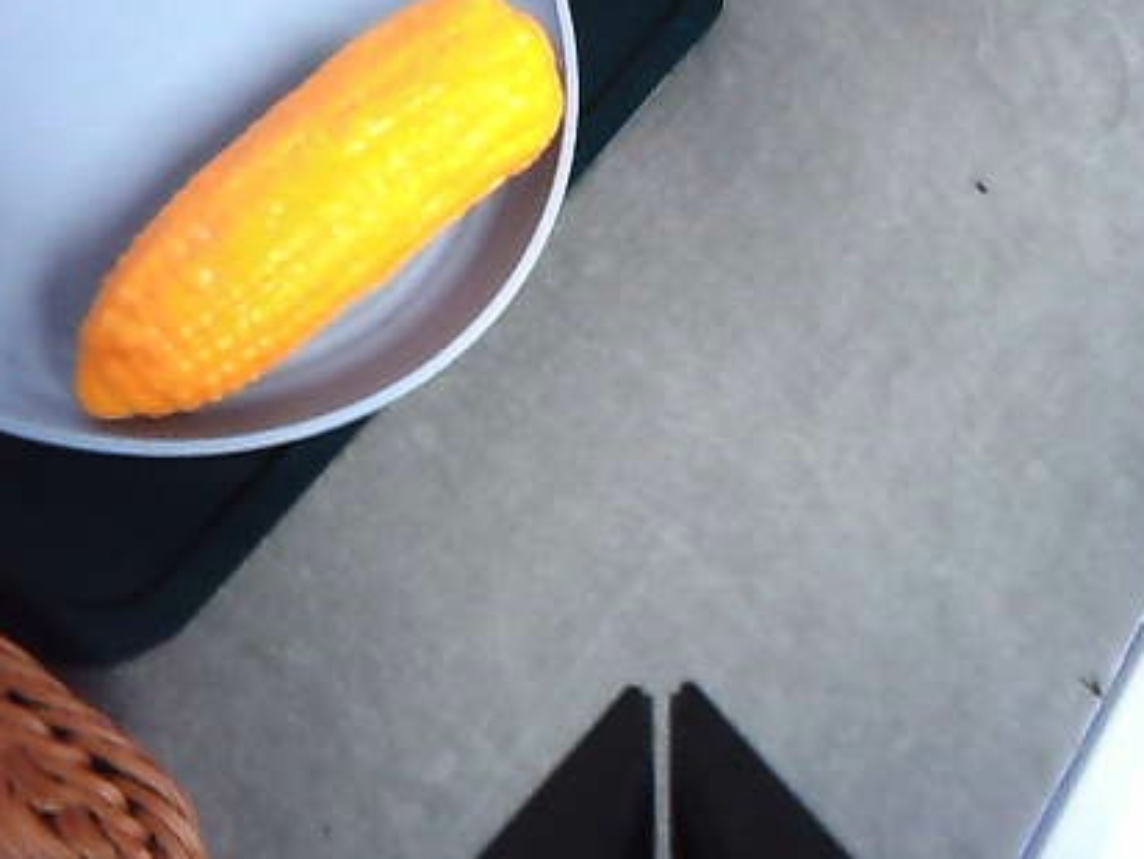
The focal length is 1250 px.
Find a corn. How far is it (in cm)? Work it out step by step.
Position in the image: (436, 103)
Opposite edges: (79, 395), (535, 25)
Size in the image = sqrt((535 - 79)**2 + (395 - 25)**2) = 587 px
Actual size ~ 14.0 cm
Depth = focal length * actual size / size in the image = 1250 * 14.0 / 587 = 29.8 cm
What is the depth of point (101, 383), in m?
0.280
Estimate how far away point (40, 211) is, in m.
0.304
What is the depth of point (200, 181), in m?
0.289
